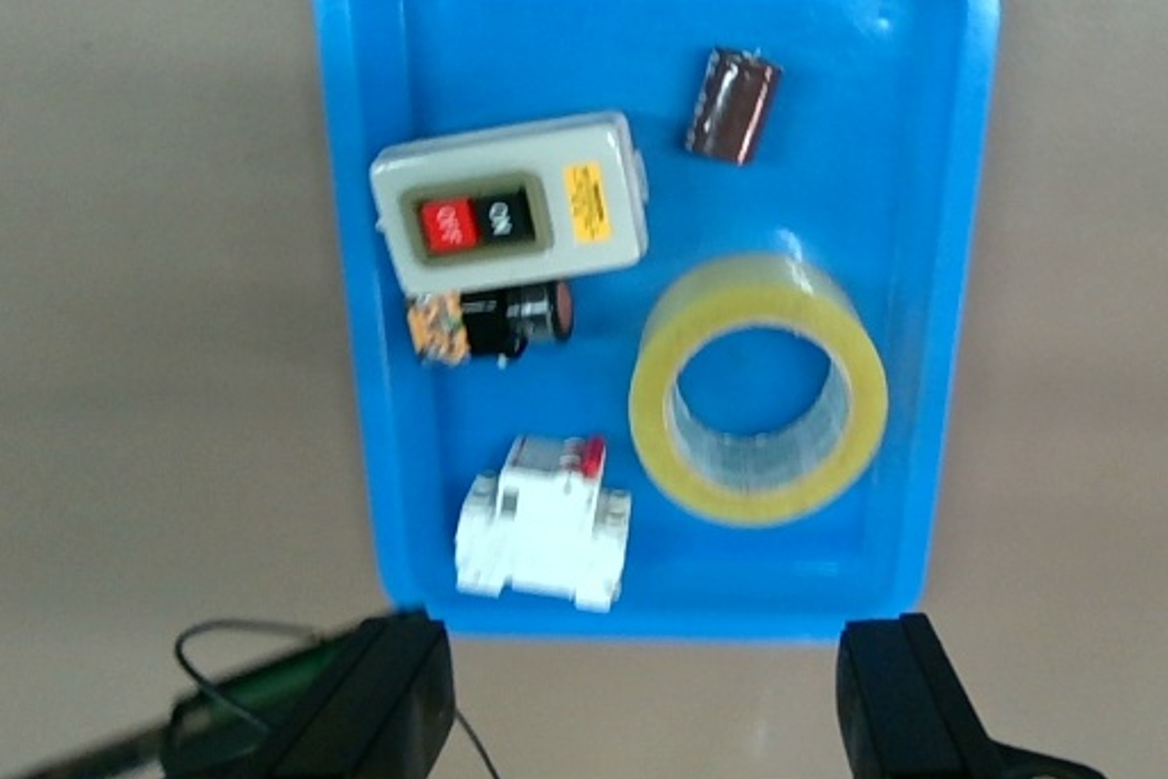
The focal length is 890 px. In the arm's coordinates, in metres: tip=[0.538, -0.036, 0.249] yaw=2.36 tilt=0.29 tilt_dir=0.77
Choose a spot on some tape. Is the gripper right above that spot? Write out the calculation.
Tape: pixel (777, 474)
Going straight down, the gripper lands at: (679, 262)
Gap right in the picture ≈ 0.042 m
Gap up in the picture ≈ -0.089 m
Picture right, in the arm's axes = (cos(yaw), sin(yaw)) = (cos(2.36), sin(2.36)) = (-0.710, 0.704)
Picture up, in the arm's axes = (-sin(yaw), cos(yaw)) = (-0.704, -0.710)
Move = gap right × picture right + gap up × picture up = 0.042 × (-0.710, 0.704) + (-0.089) × (-0.704, -0.710) = (0.033, 0.093) m
Goal = tip + move = (0.538, -0.036) + (0.033, 0.093) = (0.571, 0.057) m
Distance to move = √(0.033² + 0.093²) = 0.099 m
Lined up (within 0.02 m)? 0.099 ≥ 0.02, so no
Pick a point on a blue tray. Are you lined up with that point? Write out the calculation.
Blue tray: pixel (470, 14)
Going straight down, the gripper lands at: (679, 262)
Gap right in the picture ≈ -0.084 m
Gap up in the picture ≈ 0.109 m
Picture right, in the arm's axes = (cos(yaw), sin(yaw)) = (cos(2.36), sin(2.36)) = (-0.710, 0.704)
Picture up, in the arm's axes = (-sin(yaw), cos(yaw)) = (-0.704, -0.710)
Move = gap right × picture right + gap up × picture up = -0.084 × (-0.710, 0.704) + 0.109 × (-0.704, -0.710) = (-0.017, -0.137) m
Goal = tip + move = (0.538, -0.036) + (-0.017, -0.137) = (0.521, -0.173) m
Distance to move = √((-0.017)² + (-0.137)²) = 0.138 m
Lined up (within 0.02 m)? 0.138 ≥ 0.02, so no
